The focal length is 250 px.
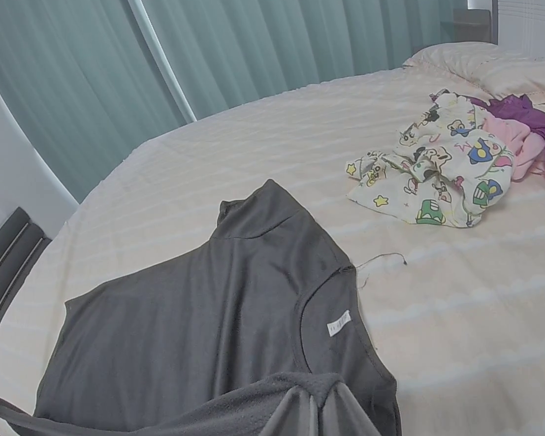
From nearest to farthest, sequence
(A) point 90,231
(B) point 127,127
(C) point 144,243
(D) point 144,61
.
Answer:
1. (C) point 144,243
2. (A) point 90,231
3. (D) point 144,61
4. (B) point 127,127

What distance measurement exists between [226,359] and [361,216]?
0.281 meters

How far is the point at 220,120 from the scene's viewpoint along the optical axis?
115.6 cm

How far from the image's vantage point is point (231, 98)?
158.4 cm

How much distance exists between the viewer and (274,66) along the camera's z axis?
4.702ft

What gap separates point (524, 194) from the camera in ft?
0.965

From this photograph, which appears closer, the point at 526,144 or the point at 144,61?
the point at 526,144

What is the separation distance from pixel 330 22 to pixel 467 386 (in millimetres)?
1653

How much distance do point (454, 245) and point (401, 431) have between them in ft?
0.776

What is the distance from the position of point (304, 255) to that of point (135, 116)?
1.878 meters

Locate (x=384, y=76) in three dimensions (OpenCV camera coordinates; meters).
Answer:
(0.454, -0.617, 0.963)

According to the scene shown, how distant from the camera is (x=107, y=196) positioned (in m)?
0.968

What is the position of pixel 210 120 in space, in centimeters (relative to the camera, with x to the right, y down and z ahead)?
(-30.7, -48.0, 123.6)

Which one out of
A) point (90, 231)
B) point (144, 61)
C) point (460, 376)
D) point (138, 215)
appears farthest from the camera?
point (144, 61)

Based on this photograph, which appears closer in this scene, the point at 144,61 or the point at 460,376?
the point at 460,376

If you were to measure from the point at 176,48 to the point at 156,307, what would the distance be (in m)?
1.596

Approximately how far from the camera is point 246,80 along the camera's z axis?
1.508m

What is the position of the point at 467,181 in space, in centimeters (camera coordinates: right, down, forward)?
(24.9, -5.5, 27.4)

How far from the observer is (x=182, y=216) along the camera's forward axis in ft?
1.921

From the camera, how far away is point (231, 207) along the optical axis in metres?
0.503

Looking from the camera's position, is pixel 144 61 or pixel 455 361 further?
pixel 144 61

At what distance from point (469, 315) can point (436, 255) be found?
0.089 metres

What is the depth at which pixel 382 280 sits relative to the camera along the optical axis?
0.288 metres
